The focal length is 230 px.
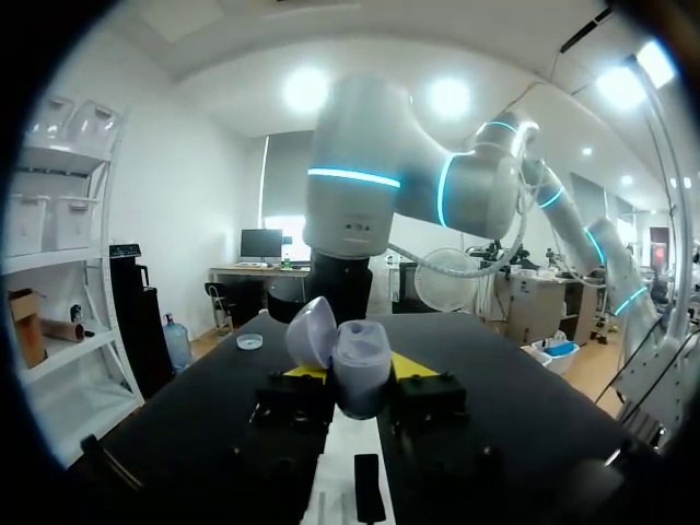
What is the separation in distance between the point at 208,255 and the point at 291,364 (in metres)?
2.364

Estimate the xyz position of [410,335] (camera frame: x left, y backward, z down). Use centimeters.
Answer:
(-12.3, -53.7, 16.5)

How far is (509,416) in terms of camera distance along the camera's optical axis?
0.212 metres

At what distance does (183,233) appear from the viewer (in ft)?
5.680

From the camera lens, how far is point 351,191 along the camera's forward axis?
198 mm

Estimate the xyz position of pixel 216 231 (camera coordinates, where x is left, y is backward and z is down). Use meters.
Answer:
(1.669, -2.263, -0.420)

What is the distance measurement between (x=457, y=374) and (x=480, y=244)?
9.537 ft

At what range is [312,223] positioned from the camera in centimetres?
21.5

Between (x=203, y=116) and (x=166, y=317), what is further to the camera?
(x=203, y=116)

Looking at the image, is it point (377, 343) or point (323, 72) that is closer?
point (377, 343)

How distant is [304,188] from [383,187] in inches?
112.29

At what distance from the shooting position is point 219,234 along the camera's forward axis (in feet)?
7.657

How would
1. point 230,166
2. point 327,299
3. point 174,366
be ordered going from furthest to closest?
1. point 230,166
2. point 174,366
3. point 327,299

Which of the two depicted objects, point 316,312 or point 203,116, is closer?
point 316,312

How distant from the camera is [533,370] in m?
0.306

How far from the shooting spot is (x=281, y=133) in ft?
8.911

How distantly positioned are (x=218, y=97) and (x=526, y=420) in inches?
115.58

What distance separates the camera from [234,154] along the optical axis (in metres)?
2.439

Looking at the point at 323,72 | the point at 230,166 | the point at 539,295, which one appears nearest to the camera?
the point at 539,295

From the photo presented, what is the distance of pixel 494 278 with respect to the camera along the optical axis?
2030 mm

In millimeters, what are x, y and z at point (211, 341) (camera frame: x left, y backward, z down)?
(1491, -1871, 743)

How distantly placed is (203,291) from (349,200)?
2527 millimetres

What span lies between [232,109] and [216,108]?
20.5 cm
